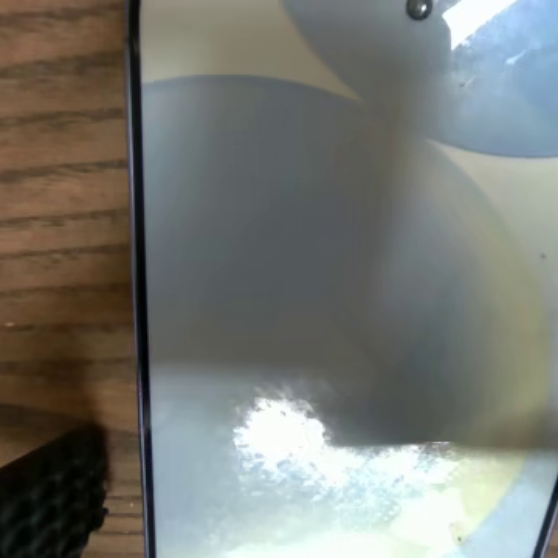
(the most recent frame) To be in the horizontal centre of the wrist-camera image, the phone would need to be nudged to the left.
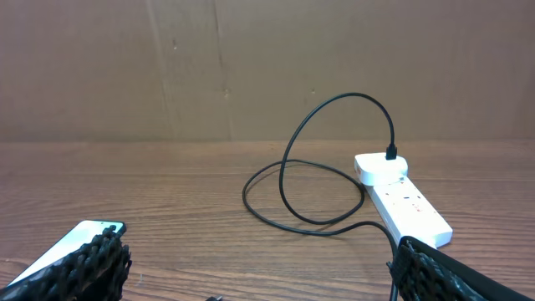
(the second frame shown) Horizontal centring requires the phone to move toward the right.
